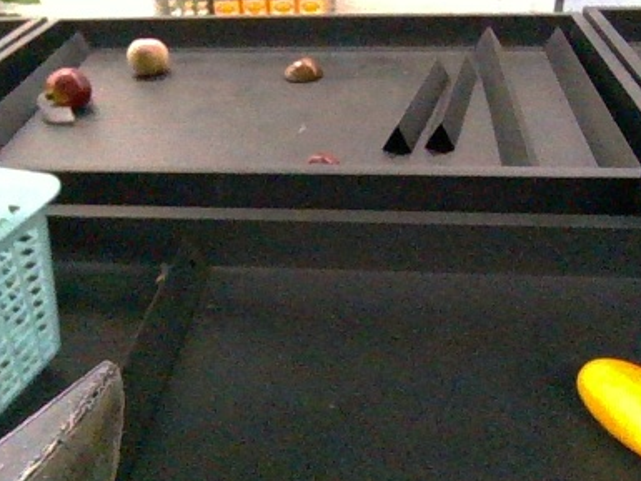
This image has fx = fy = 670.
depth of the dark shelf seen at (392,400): 633 mm
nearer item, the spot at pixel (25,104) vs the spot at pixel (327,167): the spot at pixel (327,167)
